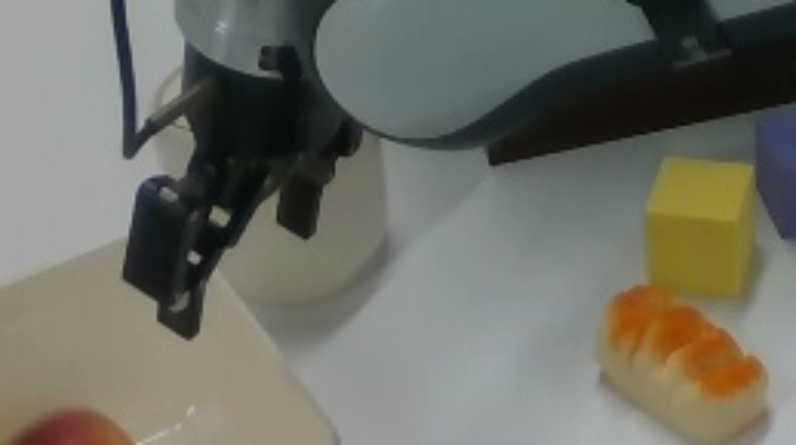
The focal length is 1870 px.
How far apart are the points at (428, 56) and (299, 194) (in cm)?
32.1
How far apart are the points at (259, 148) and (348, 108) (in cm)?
16.8
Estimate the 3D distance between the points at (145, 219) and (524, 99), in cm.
24.6
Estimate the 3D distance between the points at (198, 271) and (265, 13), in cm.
15.5
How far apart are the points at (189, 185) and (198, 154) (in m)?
0.015
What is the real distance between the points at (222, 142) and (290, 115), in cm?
3.6
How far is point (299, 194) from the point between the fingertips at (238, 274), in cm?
5.0
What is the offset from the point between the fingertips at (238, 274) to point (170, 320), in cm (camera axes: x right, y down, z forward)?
-2.3, 1.5, -5.1
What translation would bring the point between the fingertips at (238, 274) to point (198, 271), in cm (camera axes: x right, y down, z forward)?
-0.6, -1.1, -7.2
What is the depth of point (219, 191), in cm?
84.3
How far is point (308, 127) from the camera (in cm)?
83.0
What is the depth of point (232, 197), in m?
0.856
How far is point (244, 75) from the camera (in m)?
0.810
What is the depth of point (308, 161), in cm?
88.9
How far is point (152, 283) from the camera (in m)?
0.849
